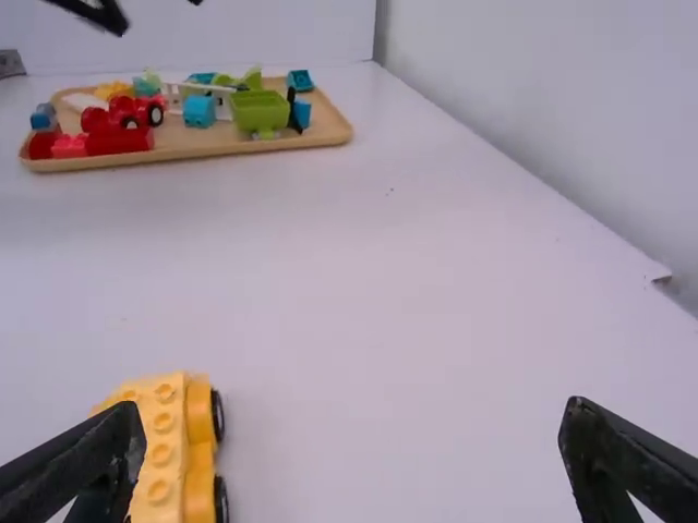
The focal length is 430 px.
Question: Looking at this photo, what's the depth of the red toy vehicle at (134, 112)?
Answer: 51.8 centimetres

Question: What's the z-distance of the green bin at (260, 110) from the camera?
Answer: 49.4 centimetres

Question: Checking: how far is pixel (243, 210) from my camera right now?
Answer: 40.9 centimetres

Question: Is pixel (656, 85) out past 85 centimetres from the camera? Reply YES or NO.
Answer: NO

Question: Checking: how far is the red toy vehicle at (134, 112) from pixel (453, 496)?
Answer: 53.3 centimetres

